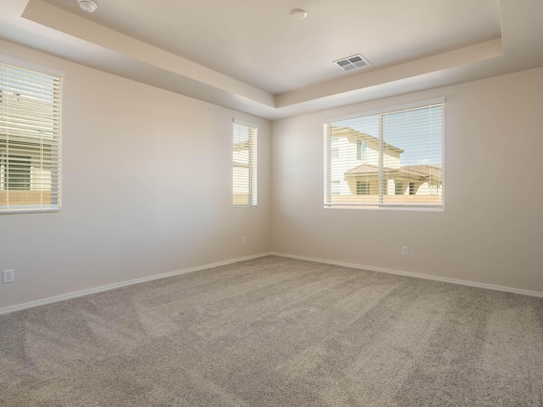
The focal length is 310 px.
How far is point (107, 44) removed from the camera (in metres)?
3.16

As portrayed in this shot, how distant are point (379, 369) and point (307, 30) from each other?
10.0 ft

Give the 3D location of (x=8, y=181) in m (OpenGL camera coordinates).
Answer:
(-2.58, 0.22, -3.13)

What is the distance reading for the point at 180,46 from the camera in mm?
3547

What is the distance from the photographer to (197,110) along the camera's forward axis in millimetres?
4774

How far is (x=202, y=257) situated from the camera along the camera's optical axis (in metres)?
4.91

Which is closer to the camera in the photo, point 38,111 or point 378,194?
point 38,111

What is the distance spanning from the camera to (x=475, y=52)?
3348 mm

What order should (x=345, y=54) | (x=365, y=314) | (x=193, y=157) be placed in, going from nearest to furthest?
(x=365, y=314)
(x=345, y=54)
(x=193, y=157)

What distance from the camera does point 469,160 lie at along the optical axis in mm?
3908

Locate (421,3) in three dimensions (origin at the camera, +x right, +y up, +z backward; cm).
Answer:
(130, 174, -270)

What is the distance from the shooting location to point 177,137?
4533 mm

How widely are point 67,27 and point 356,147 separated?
12.9 feet

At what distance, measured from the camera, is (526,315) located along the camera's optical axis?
2926 millimetres

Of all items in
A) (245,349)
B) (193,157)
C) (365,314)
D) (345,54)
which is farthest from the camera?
(193,157)

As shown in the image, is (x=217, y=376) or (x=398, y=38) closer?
(x=217, y=376)

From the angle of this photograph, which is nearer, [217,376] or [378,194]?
[217,376]

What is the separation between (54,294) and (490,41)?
5.33m

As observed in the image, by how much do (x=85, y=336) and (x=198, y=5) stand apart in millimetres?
2948

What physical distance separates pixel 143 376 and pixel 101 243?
2.26 metres

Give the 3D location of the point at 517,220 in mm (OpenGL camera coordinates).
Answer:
(2866, -200, -3598)

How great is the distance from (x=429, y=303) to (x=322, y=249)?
2.27 metres

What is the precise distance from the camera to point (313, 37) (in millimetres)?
3300
